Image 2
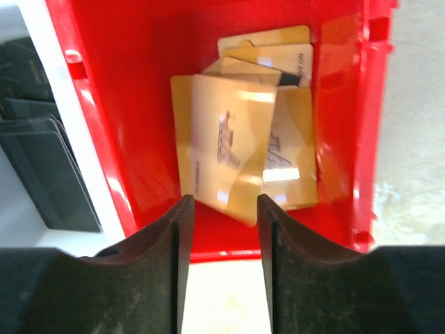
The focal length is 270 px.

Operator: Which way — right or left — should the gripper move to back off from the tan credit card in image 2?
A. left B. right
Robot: A
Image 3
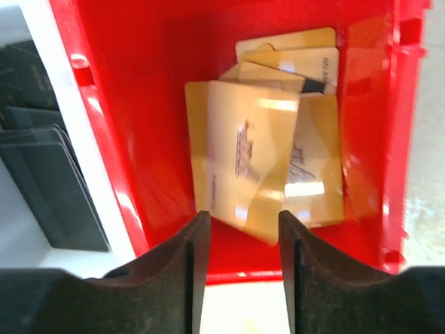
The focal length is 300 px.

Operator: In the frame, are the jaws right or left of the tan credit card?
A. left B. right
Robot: A
